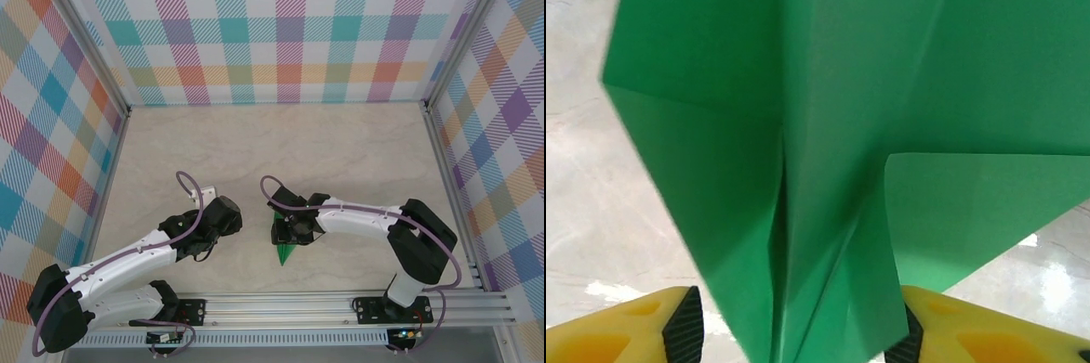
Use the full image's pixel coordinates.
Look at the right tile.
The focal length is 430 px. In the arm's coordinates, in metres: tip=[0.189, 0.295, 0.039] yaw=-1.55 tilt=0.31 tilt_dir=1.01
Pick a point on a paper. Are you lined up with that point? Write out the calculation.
Paper: at (876, 47)
Spot straight below the gripper: (806, 270)
Offset right in the picture ≈ 0.014 m
Offset up in the picture ≈ 0.055 m
Picture right, in the arm's axes = (cos(yaw), sin(yaw)) = (cos(-1.55), sin(-1.55)) = (0.021, -1.000)
Picture up, in the arm's axes = (-sin(yaw), cos(yaw)) = (1.000, 0.021)
Move = offset right · picture right + offset up · picture up = 0.014 · (0.021, -1.000) + 0.055 · (1.000, 0.021) = (0.055, -0.013) m
Target = tip + move = (0.189, 0.295) + (0.055, -0.013) = (0.244, 0.282) m
Distance to move = √(0.055² + (-0.013)²) = 0.057 m
Lined up (within 0.02 m)? 0.057 ≥ 0.02, so no
